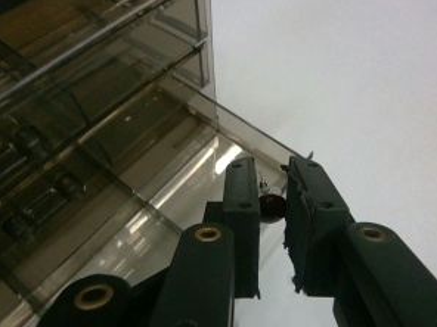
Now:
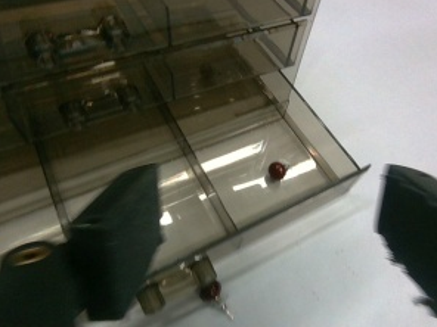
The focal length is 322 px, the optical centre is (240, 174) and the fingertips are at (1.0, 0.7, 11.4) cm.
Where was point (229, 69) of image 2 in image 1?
[156, 112]
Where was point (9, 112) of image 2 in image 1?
out of view
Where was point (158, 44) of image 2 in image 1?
[78, 127]
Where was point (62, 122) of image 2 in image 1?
[12, 240]
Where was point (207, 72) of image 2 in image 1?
[134, 128]
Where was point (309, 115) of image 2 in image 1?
[239, 123]
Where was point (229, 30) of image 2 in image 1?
[147, 75]
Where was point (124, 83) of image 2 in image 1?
[59, 175]
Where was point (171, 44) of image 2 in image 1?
[90, 121]
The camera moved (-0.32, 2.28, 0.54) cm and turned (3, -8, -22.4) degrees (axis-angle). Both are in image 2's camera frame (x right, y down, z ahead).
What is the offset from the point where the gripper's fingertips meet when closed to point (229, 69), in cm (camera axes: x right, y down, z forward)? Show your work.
Same point in image 1: (156, 112)
Lens distortion: small
Corrected for the turn = (156, 112) rotated by (-3, 8, 22.4) degrees = (228, 112)
Parallax in y = 112 - 69 = 43 px
Pixels from centre = 112 - 174 = -62 px
Depth = (focal length × move down - pixels from centre × move ahead) / parallax = (322 × 2.28 - (-62) × 0.54) / 43 = (734.16 - (-33.48)) / 43 = 767.64 / 43 = 17.9 cm
Right of the camera = (x - centre x) × depth / focal length = (229 - 240) × 17.9 / 322 = -0.6 cm
Down from the camera = (y - centre y) × depth / focal length = (69 - 174) × 17.9 / 322 = -5.8 cm
Offset = (right, down, depth) - fingertips = (-0.6, -5.8, 17.9) - (1.0, 0.7, 11.4) = (-1.6, -6.5, 6.5) cm
Is that point where the fingertips would close? no
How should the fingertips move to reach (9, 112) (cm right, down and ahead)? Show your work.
Same point in image 1: out of view, so can't triangulate
Depth ≈ 12.8 cm
Right of the camera = (x - centre x) × depth / focal length = (9 - 240) × 12.8 / 322 = -9.2 cm
Down from the camera = (y - centre y) × depth / focal length = (112 - 174) × 12.8 / 322 = -2.5 cm
Offset = (right, down, depth) - fingertips = (-9.2, -2.5, 12.8) - (1.0, 0.7, 11.4) = (-10.2, -3.2, 1.4) cm
Is that point where the fingertips would close? no
